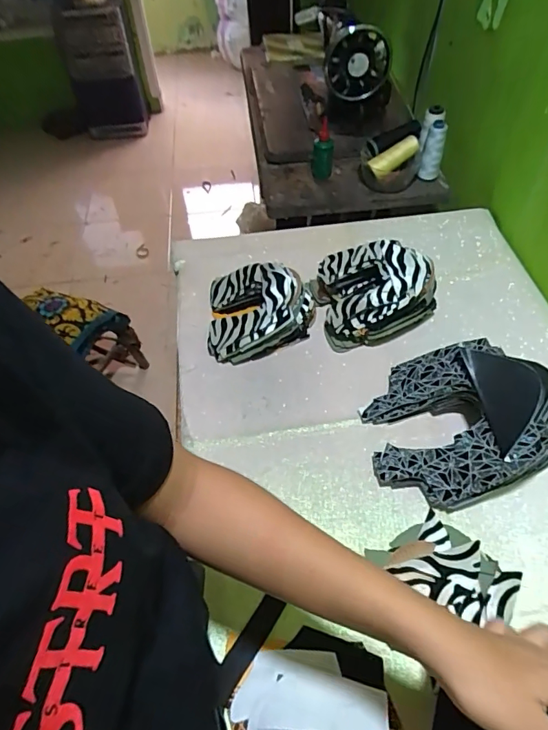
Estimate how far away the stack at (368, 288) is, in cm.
74.2
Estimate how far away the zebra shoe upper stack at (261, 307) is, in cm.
73.3
